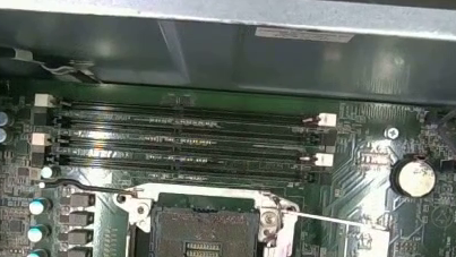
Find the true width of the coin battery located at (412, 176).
0.024 m
